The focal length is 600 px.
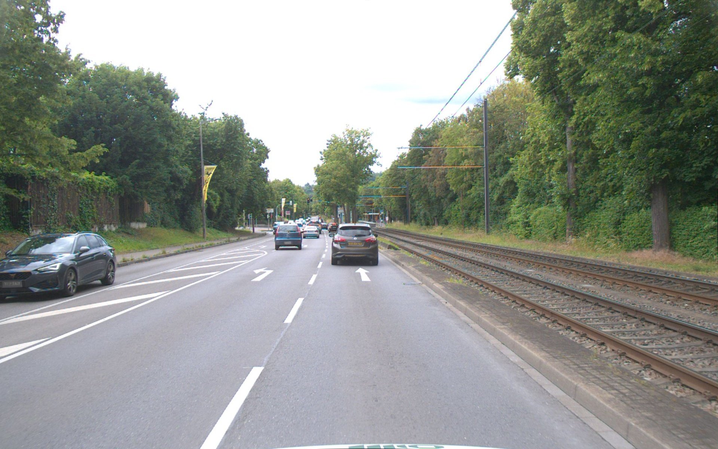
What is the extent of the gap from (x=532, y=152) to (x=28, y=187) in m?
27.3

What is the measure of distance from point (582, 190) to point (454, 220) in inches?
1669

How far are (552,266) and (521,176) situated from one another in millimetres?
22706

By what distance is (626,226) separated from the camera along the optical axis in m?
25.5

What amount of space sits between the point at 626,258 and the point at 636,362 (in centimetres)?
1583

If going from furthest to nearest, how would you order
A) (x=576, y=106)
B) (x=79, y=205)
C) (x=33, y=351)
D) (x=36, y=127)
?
(x=79, y=205)
(x=576, y=106)
(x=36, y=127)
(x=33, y=351)

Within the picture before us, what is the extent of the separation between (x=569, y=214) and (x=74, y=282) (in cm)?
2369

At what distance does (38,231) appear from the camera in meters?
29.4

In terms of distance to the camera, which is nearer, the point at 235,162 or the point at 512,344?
the point at 512,344

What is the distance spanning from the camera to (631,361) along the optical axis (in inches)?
289

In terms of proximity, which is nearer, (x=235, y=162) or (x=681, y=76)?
(x=681, y=76)

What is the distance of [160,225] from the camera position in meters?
54.3

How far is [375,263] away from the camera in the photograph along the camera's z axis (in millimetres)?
22187

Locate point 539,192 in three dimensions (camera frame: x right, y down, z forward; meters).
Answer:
(11.65, -1.82, 40.36)

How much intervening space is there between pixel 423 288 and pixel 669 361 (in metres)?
7.98

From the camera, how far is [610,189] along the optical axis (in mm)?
28360

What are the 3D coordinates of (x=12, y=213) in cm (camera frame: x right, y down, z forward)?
(-1668, -36, 2860)

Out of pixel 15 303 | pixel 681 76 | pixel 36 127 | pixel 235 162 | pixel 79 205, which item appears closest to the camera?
pixel 15 303

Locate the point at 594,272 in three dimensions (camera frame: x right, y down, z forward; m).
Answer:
(6.79, 1.46, 17.88)

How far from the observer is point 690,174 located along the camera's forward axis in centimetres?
2055

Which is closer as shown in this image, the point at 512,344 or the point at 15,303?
the point at 512,344

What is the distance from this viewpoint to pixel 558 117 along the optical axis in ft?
107

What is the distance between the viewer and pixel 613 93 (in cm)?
2226
